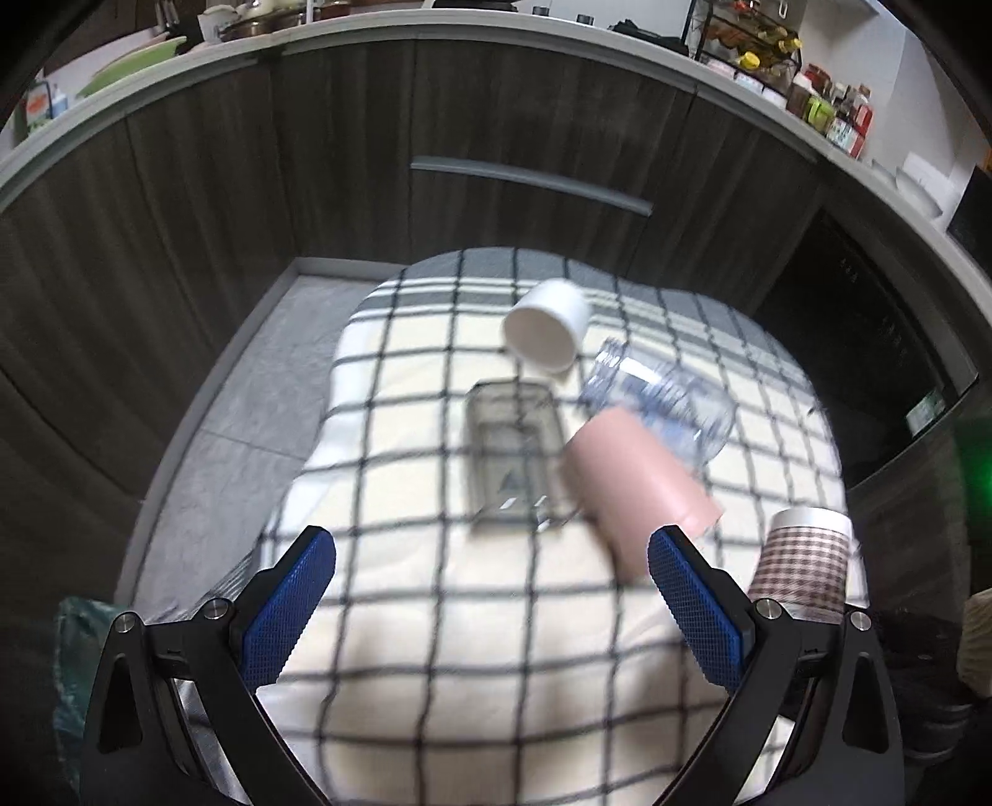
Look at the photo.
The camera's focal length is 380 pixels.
Rotate the picture 270 degrees clockwise. Does the pink cup seen at (628, 480) end up below or above the houndstooth paper cup seen at (800, 572)?
=> Below.
Under the convention that brightness falls off with distance from the lens in a depth image, which object shows up more dimly, the houndstooth paper cup seen at (800, 572) or the white cup seen at (545, 325)?
=> The white cup.
Taking error as where the robot ended minus where it should be, in image x increasing rightward: if it should be at the houndstooth paper cup seen at (800, 572) but ended at the pink cup seen at (628, 480), is the error positive or negative?
=> Negative.
Assuming they are the same real size, which would fill more of this camera's frame, the houndstooth paper cup seen at (800, 572) or the pink cup seen at (628, 480)?
=> The houndstooth paper cup.
